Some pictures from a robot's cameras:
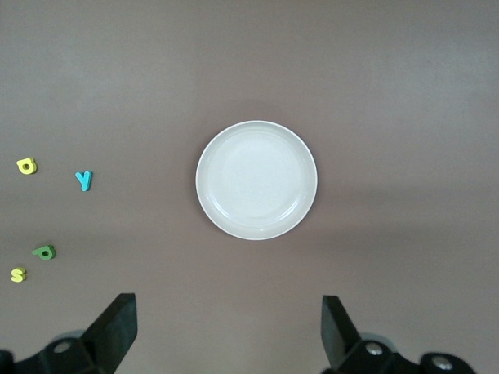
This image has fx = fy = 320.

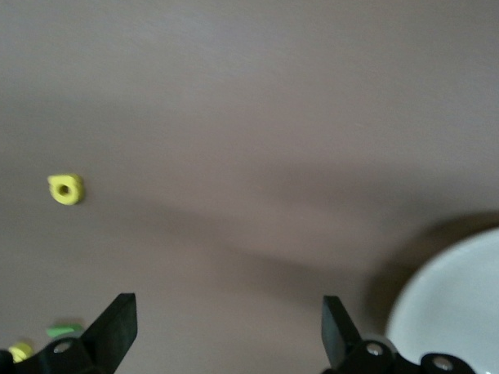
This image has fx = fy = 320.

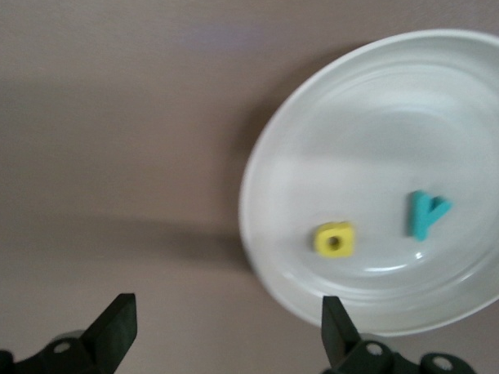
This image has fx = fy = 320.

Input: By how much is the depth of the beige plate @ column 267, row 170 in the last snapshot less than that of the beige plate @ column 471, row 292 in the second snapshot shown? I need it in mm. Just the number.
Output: 49
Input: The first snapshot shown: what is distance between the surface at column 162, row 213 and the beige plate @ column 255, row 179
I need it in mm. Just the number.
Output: 172
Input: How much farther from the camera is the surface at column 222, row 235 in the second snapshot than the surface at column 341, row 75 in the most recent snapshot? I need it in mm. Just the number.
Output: 97
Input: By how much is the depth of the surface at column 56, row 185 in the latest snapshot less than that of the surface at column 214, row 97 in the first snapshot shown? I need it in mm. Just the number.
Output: 301
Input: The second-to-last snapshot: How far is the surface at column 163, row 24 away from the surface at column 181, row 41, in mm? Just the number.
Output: 18
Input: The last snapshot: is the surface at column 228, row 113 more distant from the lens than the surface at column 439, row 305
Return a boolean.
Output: false
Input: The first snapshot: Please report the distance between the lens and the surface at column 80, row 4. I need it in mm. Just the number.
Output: 482
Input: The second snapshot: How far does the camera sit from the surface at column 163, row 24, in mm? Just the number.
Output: 233
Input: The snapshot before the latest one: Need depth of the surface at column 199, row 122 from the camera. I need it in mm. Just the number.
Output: 245
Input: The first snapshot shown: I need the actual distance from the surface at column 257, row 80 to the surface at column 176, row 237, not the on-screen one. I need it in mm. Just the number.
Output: 301
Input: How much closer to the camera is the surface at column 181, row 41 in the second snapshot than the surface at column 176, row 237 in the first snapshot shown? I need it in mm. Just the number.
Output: 324
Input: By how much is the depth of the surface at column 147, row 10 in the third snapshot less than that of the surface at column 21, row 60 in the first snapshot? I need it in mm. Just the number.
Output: 325
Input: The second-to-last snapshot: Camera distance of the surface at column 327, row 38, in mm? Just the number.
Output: 218
